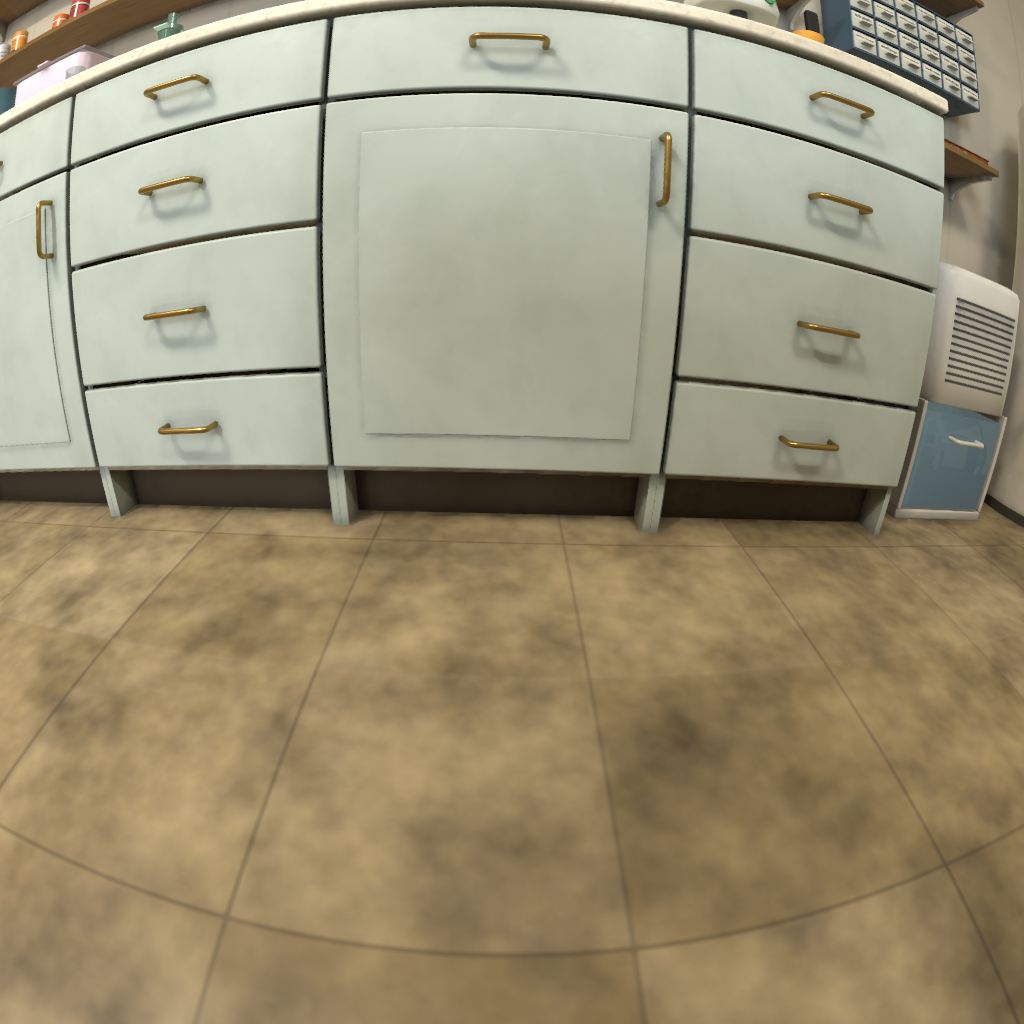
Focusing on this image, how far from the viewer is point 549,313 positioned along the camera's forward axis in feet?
2.308

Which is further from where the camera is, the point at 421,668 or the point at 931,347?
the point at 931,347

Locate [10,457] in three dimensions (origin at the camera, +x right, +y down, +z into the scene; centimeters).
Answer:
(-106.7, -11.6, 77.2)

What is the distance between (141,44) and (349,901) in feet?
6.148

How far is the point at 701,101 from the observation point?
1.853 feet

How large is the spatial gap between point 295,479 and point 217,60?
73.7 centimetres

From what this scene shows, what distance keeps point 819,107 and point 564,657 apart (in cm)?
88.6

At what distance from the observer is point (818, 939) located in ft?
0.871

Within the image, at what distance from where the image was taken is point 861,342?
2.340ft

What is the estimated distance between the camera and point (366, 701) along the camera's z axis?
1.684ft

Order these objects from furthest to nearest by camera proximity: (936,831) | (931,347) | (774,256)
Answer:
1. (931,347)
2. (774,256)
3. (936,831)

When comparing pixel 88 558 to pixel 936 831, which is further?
pixel 88 558

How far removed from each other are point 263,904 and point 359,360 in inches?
26.67

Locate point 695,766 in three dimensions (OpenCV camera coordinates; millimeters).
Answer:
(173, 241, 444)

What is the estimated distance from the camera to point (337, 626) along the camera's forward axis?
24.54 inches

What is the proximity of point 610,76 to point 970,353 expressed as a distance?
2.992 ft

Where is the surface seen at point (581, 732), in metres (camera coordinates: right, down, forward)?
(0.068, 0.216, 0.488)

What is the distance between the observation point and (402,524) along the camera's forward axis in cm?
87.9

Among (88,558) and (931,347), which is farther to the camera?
(931,347)

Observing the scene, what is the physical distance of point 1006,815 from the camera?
1.029 ft

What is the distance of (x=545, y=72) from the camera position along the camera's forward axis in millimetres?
554

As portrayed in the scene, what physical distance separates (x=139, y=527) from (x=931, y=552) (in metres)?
1.529

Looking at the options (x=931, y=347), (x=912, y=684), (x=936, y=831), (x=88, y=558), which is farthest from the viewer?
(x=931, y=347)
